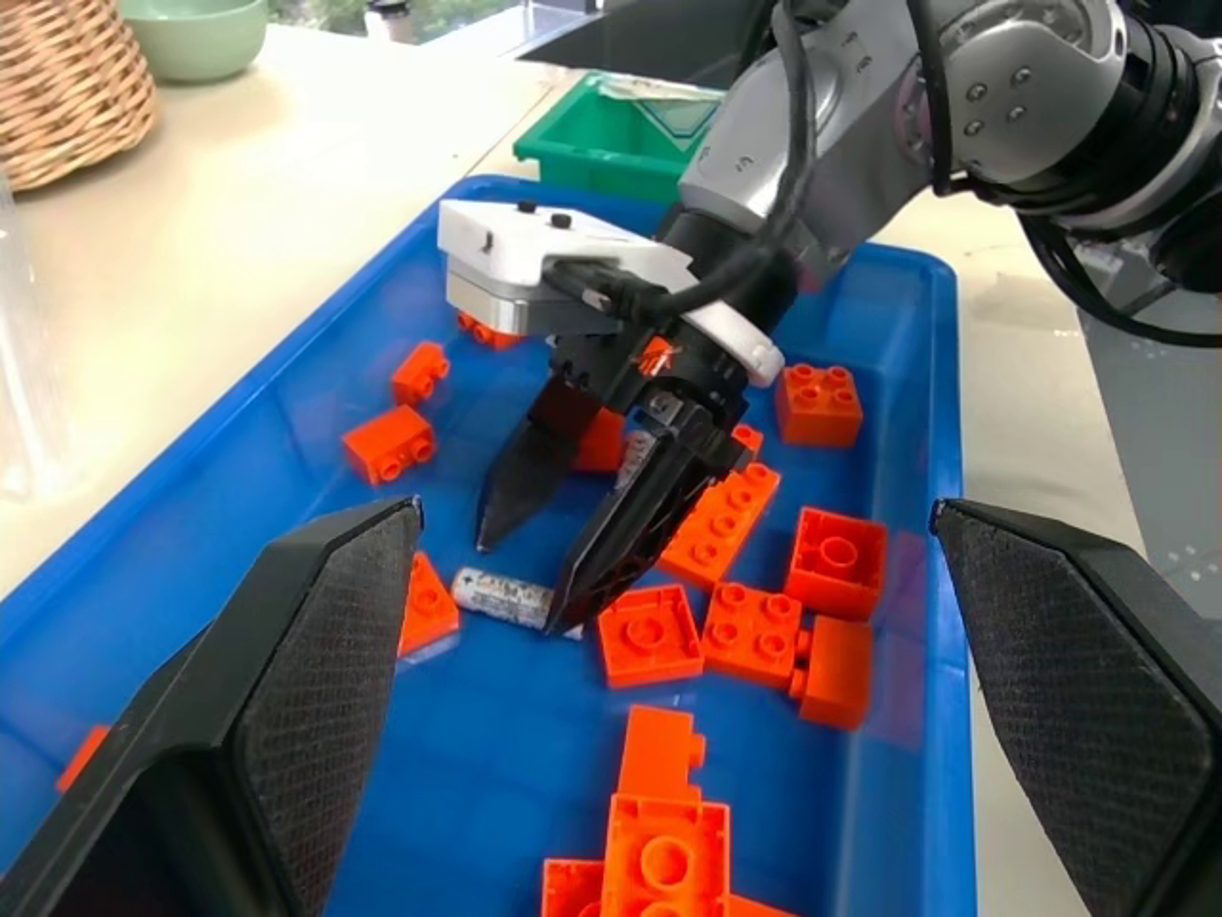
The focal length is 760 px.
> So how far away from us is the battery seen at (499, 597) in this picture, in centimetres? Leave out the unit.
25.0
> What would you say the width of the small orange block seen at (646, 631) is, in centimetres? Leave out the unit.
2.9
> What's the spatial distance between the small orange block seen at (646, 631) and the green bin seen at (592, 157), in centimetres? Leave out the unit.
23.1
